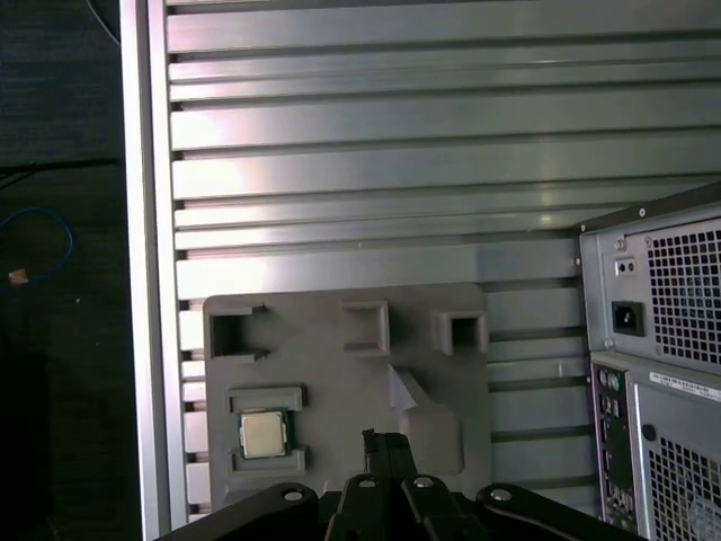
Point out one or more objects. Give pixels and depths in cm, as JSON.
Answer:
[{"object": "computer case", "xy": [665, 373], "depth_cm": 26.1}, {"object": "grey fixture plate", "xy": [339, 384], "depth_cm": 34.3}, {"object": "cpu", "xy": [261, 433], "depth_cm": 32.7}, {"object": "slatted bench", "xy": [394, 169], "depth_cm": 35.6}]

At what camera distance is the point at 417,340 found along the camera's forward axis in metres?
0.346

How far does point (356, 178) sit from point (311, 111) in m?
0.066

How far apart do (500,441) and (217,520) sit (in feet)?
1.004

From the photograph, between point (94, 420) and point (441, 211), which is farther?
point (94, 420)

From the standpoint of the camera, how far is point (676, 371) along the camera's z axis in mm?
257

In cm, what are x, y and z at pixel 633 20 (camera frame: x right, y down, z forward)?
(22.6, -21.1, 36.5)

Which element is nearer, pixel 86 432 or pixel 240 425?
pixel 240 425

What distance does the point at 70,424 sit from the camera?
3.807ft

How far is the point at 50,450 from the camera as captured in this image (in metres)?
1.156

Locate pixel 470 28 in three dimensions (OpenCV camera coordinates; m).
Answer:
(0.090, -0.202, 0.362)

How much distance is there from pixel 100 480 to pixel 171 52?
1.202 m

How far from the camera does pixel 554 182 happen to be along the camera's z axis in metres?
0.363

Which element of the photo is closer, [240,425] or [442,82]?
[240,425]

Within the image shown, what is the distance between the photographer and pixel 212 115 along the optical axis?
35.5 centimetres

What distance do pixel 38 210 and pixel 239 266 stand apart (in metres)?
1.151

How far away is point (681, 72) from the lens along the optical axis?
0.365m

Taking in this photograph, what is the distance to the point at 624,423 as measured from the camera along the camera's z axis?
0.995ft
